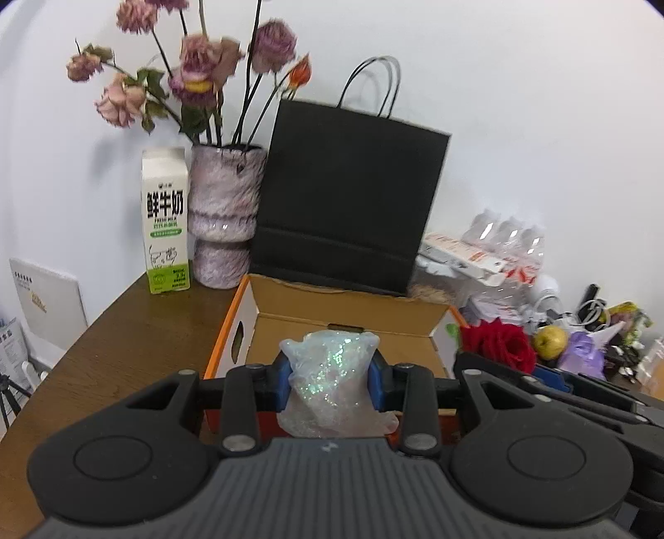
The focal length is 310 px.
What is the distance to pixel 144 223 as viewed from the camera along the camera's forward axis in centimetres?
40.2

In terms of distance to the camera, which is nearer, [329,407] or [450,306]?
[329,407]

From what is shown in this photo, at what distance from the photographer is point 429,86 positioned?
451mm

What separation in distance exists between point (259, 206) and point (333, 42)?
322 mm

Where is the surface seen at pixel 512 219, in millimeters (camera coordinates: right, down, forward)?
(359, -113, 529)

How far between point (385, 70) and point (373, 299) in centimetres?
39.4

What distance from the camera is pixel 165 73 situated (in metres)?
0.371

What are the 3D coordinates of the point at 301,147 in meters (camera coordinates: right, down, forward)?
(-0.041, -0.185, 0.417)

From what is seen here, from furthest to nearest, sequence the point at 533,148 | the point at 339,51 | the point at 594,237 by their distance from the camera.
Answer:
the point at 594,237 > the point at 533,148 > the point at 339,51

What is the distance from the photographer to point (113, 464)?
42 millimetres

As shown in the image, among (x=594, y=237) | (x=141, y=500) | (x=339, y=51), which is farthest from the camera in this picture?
(x=594, y=237)

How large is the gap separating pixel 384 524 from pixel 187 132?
0.492 metres

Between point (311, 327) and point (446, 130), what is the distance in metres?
0.417

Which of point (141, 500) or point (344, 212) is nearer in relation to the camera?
point (141, 500)

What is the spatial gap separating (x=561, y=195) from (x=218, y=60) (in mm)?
674

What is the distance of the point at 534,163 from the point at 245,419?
0.657 meters

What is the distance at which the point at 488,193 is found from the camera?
1.740 feet

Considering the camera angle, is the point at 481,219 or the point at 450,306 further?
the point at 481,219

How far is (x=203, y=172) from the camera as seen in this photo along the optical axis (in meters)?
0.416

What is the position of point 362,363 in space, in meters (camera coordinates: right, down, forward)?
(0.013, 0.035, 0.123)

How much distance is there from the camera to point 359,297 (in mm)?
463

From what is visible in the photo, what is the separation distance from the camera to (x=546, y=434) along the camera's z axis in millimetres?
52

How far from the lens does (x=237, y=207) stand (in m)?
0.450
